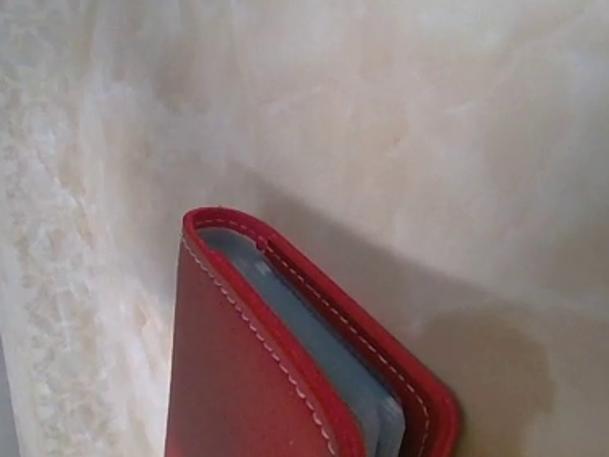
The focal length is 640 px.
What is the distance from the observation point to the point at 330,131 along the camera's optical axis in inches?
4.62

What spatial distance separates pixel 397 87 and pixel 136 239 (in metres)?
0.14

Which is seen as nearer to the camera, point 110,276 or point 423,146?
point 423,146

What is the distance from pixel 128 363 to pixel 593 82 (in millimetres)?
209

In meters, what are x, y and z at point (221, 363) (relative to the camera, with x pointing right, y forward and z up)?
(-0.016, 0.122, -0.026)

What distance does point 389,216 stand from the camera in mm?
106

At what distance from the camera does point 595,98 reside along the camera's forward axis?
0.07 m

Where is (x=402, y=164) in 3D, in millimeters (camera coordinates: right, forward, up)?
(16, 102, 10)

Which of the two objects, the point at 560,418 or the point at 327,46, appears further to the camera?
the point at 327,46

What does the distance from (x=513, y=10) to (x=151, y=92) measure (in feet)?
0.42

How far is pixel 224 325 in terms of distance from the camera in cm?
11.8

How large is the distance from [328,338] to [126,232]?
0.13 meters

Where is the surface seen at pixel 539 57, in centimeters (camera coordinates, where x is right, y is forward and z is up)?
(2.9, 7.9, 2.1)

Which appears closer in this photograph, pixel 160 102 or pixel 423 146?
pixel 423 146

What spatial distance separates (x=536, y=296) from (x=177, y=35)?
0.12m

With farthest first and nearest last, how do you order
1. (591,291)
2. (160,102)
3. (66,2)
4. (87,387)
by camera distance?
(87,387) → (66,2) → (160,102) → (591,291)

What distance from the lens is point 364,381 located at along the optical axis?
0.10 m

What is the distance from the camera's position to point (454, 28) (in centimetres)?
9.0

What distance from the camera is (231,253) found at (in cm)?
13.3

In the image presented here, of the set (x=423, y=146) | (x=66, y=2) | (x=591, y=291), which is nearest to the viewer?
(x=591, y=291)

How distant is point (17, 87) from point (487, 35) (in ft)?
1.02

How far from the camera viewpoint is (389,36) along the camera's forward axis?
0.334 ft

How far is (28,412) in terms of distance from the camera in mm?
472
